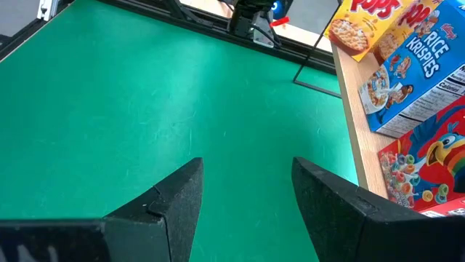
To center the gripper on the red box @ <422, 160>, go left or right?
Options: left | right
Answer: right
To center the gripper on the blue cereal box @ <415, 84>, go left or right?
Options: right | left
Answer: right
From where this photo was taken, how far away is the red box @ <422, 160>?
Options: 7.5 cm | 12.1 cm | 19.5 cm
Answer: 19.5 cm
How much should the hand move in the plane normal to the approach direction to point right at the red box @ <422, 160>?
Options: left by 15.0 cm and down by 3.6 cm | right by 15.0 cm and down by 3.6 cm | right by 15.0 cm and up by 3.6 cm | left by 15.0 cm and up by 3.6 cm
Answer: right by 15.0 cm and down by 3.6 cm
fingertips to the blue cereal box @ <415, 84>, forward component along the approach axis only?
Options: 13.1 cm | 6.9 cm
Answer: 13.1 cm
